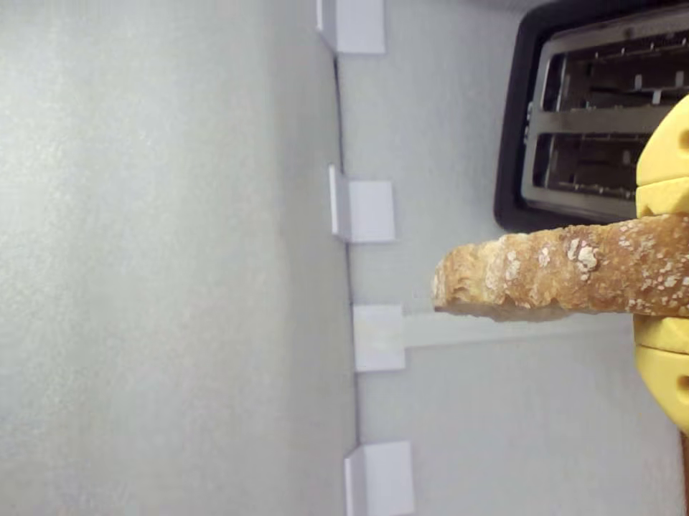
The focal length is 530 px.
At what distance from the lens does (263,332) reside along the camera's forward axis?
44.6 cm

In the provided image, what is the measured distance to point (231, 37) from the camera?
0.483m

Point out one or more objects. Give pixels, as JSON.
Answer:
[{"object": "bread", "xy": [588, 276]}]

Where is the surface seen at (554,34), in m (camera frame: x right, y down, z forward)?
(0.209, -0.222, 0.536)

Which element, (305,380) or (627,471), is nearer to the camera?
(305,380)

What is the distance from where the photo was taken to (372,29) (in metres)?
0.657

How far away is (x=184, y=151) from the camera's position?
42.8 cm

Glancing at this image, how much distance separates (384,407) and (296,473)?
0.166 metres

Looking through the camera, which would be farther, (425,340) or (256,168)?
(425,340)

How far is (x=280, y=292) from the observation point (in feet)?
1.537

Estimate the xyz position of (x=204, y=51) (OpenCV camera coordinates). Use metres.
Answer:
(-0.118, -0.174, 0.456)

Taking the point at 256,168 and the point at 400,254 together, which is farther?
the point at 400,254

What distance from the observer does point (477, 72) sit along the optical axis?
27.06 inches

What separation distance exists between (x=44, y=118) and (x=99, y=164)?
4.4cm

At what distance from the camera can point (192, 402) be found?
39.4 centimetres

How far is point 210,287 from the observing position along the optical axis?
0.420 m

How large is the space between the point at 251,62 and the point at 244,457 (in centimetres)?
34.4

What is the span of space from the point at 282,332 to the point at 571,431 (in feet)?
1.401
